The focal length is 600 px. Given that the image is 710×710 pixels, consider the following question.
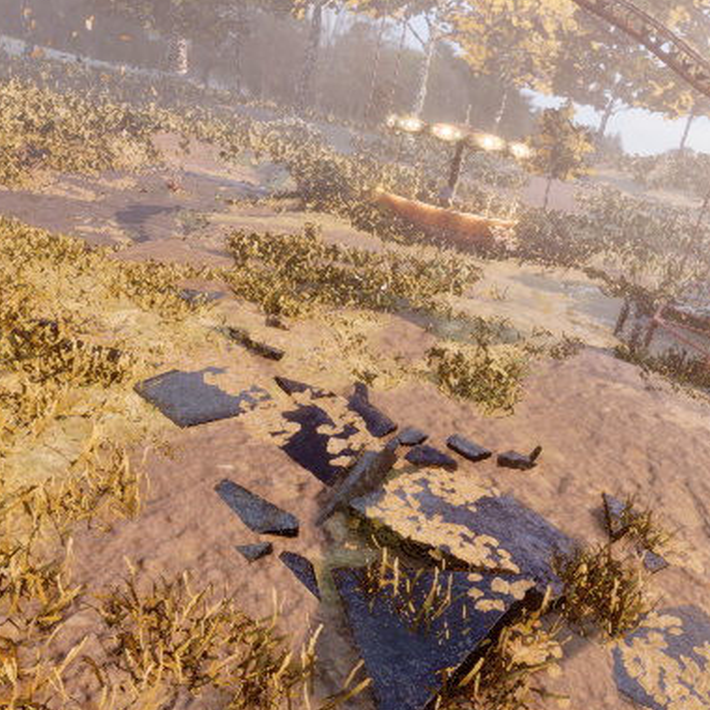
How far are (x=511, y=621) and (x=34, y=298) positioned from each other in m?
8.61

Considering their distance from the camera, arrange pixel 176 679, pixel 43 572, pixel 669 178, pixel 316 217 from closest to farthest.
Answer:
pixel 176 679 → pixel 43 572 → pixel 316 217 → pixel 669 178

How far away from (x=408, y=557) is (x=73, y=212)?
715 inches

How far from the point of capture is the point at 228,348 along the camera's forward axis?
1045 cm

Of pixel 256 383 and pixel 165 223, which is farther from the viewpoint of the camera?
pixel 165 223

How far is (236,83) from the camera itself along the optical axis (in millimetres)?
80296

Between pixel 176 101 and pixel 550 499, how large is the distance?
67133mm

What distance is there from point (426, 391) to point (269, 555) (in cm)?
528

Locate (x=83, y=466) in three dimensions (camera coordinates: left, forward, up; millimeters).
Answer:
(2880, 6835, -1205)

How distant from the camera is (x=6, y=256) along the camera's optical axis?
37.1 feet

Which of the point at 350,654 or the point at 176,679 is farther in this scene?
the point at 350,654

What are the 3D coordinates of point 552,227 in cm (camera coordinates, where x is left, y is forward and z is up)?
(-1357, 3957, 872)

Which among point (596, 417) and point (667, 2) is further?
point (667, 2)

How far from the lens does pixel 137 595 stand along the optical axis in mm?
5221

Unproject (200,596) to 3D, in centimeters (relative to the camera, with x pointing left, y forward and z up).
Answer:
(122, 501, -196)

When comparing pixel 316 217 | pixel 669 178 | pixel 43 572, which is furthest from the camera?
pixel 669 178

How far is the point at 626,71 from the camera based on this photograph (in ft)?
167

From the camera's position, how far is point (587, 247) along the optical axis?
3175 cm

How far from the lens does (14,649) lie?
424 cm

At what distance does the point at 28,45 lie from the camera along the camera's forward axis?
218 feet

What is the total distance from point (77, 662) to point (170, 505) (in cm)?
198

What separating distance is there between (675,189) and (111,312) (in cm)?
6194

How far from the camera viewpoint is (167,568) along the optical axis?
556 centimetres
